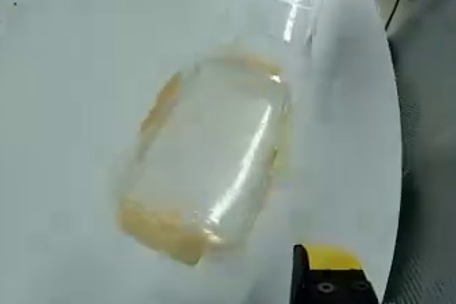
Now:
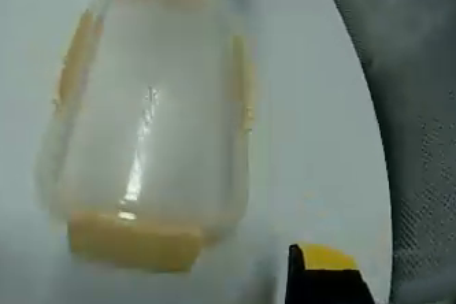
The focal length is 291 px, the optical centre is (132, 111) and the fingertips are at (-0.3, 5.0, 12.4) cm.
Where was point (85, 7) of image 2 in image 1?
[181, 65]
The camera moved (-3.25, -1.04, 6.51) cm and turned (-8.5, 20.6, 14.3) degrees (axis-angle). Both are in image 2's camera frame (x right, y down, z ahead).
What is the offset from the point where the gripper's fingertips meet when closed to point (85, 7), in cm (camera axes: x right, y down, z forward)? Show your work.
Match in image 1: (181, 65)
Lens distortion: too large to triangulate
Depth by eye ≈ 21.7 cm
Right of the camera ≈ -3.7 cm
Down from the camera ≈ -8.2 cm
From the fingertips = (right, down, depth) - fingertips = (-3.7, -8.2, 21.7) - (-0.3, 5.0, 12.4) = (-3.4, -13.2, 9.3) cm
Is that point where the fingertips would close? no
